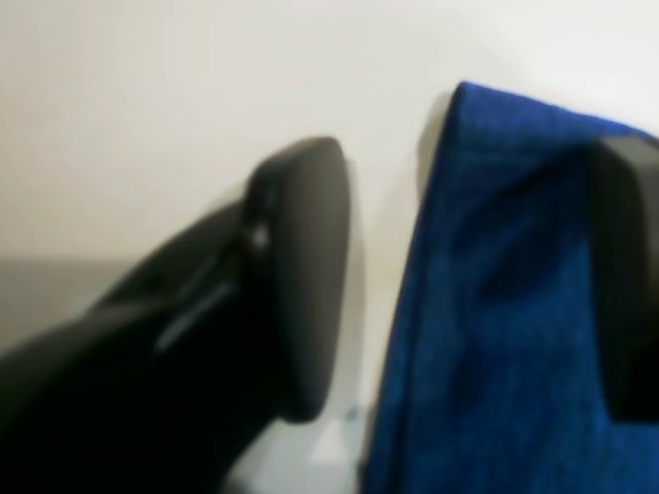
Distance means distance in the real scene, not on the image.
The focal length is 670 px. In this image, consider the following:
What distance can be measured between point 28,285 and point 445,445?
7.6 centimetres

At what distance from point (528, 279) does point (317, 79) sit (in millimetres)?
52

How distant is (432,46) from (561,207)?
0.038 m

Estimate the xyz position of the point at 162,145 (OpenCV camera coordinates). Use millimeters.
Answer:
(-28, -18, 125)

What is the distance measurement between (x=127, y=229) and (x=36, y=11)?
0.133 ft

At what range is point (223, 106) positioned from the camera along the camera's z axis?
124 millimetres

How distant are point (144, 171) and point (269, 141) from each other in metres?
0.022

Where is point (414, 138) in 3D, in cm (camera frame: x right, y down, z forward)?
(1.6, -2.0, 12.2)

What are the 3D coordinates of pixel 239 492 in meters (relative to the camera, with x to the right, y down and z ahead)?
(-0.015, 0.043, 0.127)

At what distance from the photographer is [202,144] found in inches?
4.89

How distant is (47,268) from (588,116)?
0.322ft

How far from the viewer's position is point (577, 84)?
0.395 feet

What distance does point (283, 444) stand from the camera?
126mm

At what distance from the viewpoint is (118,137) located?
0.412 ft

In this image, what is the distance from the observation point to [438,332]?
11.6 cm

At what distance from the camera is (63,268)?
0.415 ft

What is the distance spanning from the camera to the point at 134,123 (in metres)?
0.125

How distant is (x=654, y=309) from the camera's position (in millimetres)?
75
